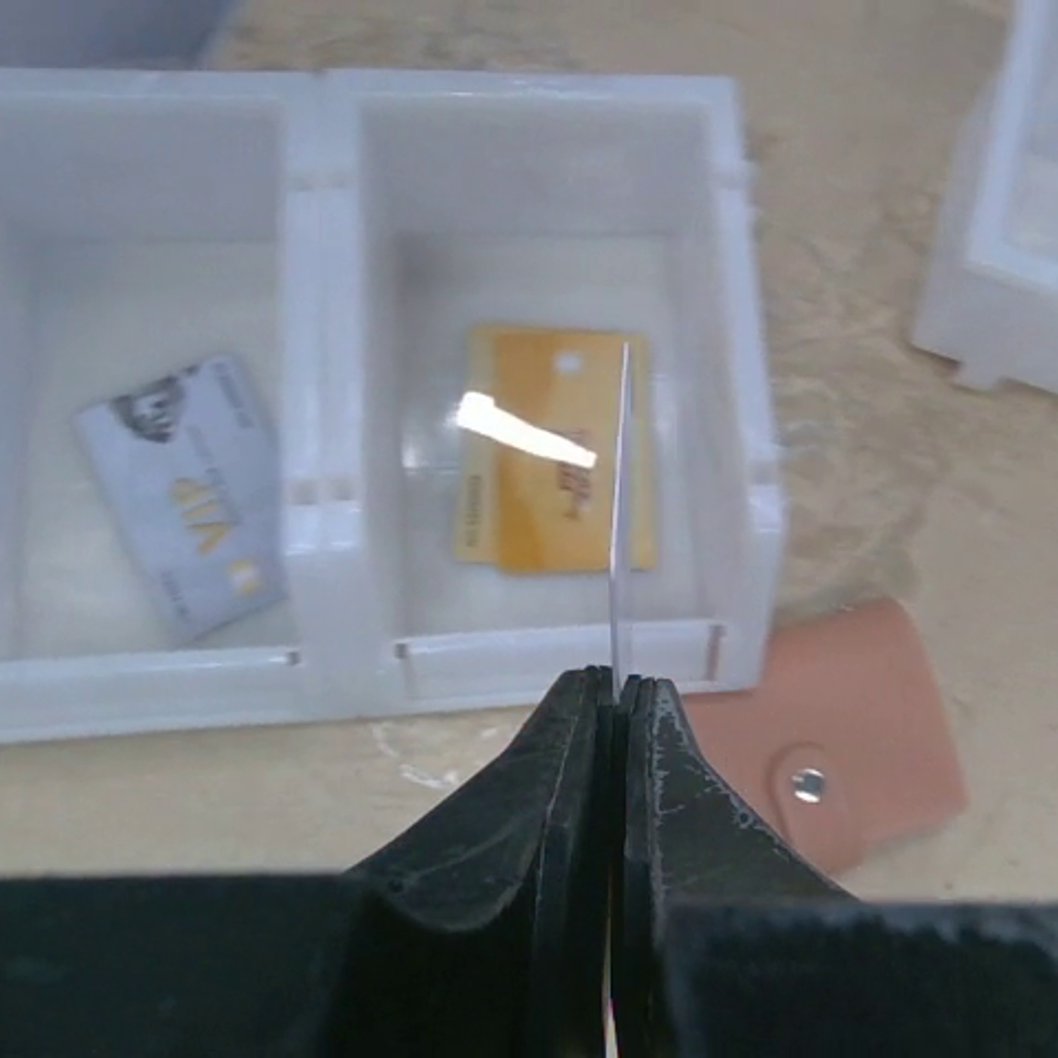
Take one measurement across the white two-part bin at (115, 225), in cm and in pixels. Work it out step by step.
Physical span ≈ 18.5 cm
Edge pixels: (289, 718), (295, 72)
Span in pixels = √((295 − 289)² + (718 − 72)²) = 646 px
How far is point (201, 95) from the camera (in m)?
0.264
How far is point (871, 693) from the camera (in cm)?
30.9
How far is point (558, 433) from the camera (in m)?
0.334
